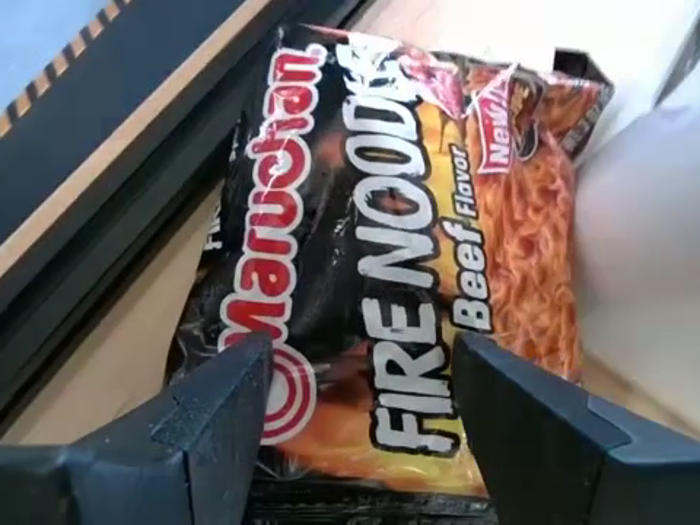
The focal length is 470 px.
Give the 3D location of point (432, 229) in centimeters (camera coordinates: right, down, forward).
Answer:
(2.0, -0.8, 12.2)

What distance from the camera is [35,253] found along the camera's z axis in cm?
12.4

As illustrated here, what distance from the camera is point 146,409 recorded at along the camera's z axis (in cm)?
6.6

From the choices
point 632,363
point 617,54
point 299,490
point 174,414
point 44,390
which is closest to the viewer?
point 174,414

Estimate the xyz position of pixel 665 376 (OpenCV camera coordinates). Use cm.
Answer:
(9.7, 3.5, 15.2)

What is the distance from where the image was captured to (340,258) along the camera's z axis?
0.112 metres

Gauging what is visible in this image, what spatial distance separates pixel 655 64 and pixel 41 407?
23.8 centimetres

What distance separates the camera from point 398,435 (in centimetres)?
10.5

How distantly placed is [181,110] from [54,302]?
0.221 ft

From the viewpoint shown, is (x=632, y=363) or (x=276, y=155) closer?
(x=276, y=155)

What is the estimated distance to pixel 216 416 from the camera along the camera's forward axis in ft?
0.218

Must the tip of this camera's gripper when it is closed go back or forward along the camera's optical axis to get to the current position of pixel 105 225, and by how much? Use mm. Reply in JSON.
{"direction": "forward", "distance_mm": 20}

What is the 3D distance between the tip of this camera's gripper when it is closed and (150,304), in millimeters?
62

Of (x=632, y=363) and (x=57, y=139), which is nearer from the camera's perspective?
(x=57, y=139)

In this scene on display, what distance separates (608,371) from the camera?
156 millimetres

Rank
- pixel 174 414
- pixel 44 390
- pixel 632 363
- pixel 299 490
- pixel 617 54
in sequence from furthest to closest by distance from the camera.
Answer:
pixel 617 54
pixel 632 363
pixel 44 390
pixel 299 490
pixel 174 414

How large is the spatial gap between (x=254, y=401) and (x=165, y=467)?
37 mm

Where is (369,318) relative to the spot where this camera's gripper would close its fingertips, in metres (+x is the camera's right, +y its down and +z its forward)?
(0.003, -0.007, 0.001)

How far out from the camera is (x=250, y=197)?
115 mm

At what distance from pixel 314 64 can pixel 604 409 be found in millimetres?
107

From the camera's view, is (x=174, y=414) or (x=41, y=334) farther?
(x=41, y=334)

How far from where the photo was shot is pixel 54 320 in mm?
121

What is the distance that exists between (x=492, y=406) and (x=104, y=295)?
0.104m

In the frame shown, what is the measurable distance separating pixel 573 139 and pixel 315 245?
98 millimetres

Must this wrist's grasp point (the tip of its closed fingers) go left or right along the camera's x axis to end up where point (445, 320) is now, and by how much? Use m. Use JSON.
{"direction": "right", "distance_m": 0.021}

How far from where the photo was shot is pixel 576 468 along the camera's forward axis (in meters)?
0.065

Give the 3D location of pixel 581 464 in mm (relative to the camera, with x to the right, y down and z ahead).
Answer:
(30, 27, 64)
